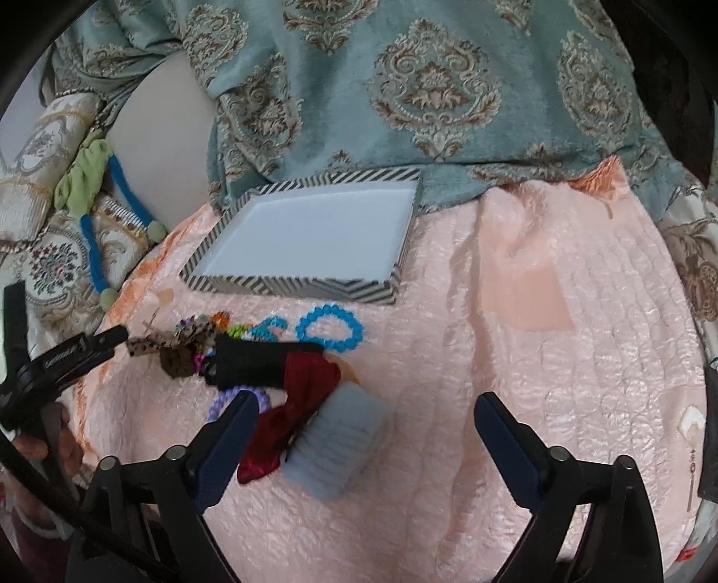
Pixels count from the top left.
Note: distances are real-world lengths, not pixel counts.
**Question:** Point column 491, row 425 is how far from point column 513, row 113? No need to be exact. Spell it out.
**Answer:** Four hundred forty-five millimetres.

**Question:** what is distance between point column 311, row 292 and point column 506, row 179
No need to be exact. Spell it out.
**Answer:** Three hundred six millimetres.

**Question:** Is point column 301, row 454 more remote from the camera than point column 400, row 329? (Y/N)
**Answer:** N.

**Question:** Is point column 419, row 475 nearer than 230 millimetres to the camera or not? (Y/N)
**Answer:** Y.

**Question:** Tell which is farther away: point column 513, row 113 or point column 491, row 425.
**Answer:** Point column 513, row 113.

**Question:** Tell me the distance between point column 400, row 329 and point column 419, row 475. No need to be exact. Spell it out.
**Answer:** One hundred twenty-nine millimetres.

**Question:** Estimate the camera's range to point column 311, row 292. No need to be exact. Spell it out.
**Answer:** Two hundred eighty-seven millimetres.

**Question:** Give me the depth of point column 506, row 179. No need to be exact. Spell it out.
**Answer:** Three hundred thirteen millimetres.

